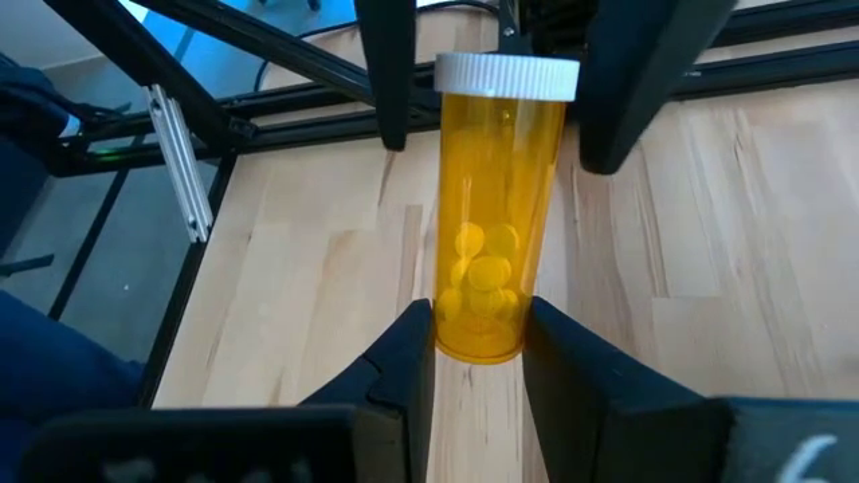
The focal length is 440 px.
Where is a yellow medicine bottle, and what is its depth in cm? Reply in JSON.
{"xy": [508, 93], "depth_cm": 7.9}
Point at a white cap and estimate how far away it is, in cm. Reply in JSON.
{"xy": [473, 74], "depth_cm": 7.9}
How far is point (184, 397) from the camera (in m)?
0.362
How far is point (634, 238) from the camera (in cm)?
31.9
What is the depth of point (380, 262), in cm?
36.9
